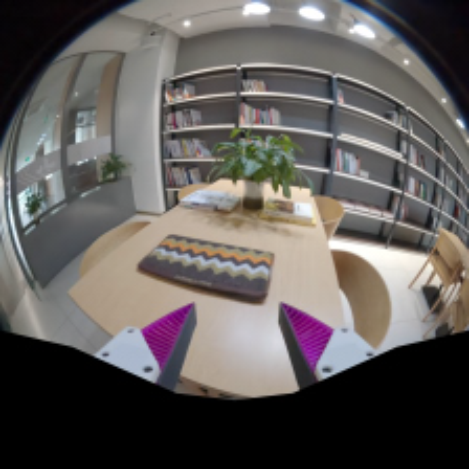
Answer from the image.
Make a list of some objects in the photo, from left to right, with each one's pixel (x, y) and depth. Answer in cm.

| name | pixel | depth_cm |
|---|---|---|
| wooden chair | [105, 243] | 62.2 |
| green potted plant | [114, 166] | 207.5 |
| wooden chair | [187, 189] | 119.8 |
| magazine | [199, 199] | 82.8 |
| zigzag patterned mat | [229, 269] | 43.6 |
| yellow book | [294, 212] | 70.9 |
| wooden chair | [331, 212] | 105.3 |
| wooden chair | [367, 294] | 45.0 |

